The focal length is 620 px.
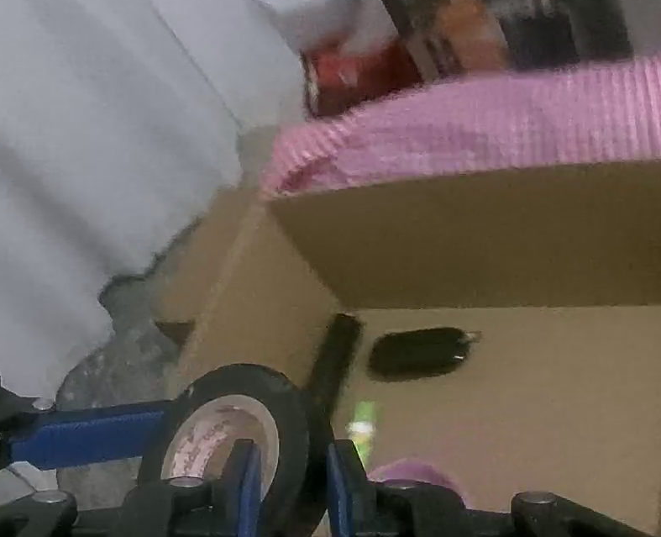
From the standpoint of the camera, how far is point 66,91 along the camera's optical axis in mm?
1207

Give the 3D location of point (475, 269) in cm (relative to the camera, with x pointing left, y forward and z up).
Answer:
(-8.4, 36.0, 0.0)

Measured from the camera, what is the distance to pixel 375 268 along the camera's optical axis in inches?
15.29

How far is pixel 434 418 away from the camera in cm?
35.6

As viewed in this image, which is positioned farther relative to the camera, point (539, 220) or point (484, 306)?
point (484, 306)

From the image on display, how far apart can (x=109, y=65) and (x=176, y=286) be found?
0.565 meters

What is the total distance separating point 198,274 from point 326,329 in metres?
0.681

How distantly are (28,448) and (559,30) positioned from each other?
1.155 meters

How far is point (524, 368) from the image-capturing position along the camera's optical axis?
0.347 metres

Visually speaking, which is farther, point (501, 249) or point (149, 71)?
point (149, 71)

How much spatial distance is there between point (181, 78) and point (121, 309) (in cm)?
56.8

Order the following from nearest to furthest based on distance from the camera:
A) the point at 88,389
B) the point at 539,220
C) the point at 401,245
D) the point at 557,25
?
the point at 539,220, the point at 401,245, the point at 557,25, the point at 88,389

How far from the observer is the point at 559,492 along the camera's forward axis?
293 mm

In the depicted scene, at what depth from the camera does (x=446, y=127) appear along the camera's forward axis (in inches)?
19.08

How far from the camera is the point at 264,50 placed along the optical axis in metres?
1.450

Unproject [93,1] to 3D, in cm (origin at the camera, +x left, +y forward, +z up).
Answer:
(50.8, 122.3, 59.3)

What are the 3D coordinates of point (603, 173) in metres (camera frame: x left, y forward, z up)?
(-0.128, 0.275, 0.046)

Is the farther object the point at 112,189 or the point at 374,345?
the point at 112,189

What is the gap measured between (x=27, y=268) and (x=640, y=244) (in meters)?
1.195

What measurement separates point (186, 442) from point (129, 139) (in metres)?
1.287

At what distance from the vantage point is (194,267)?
1.081 meters

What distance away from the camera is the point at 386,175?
512mm

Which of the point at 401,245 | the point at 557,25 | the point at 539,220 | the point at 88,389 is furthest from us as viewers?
the point at 88,389
